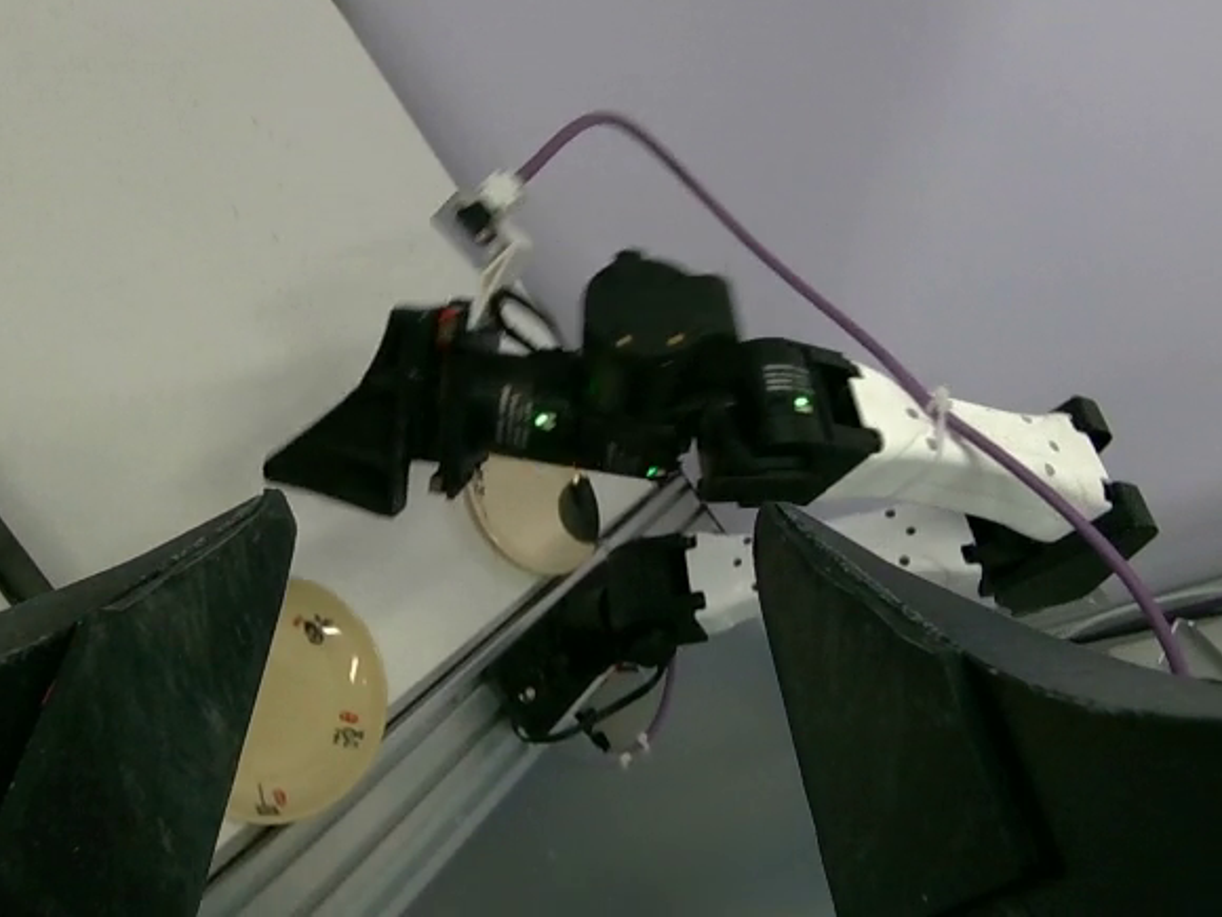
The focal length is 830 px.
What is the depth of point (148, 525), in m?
0.52
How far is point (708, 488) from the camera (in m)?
0.41
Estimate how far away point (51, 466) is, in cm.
49.9
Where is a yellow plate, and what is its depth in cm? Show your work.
Pixel: (314, 732)
Edge pixels: (291, 820), (348, 611)
Size in the image = √((348 − 291)² + (820 − 611)²) = 217 px
True size ≈ 13.8 cm
Depth = focal length × true size / size in the image = 830 × 13.8 / 217 = 52.8 cm
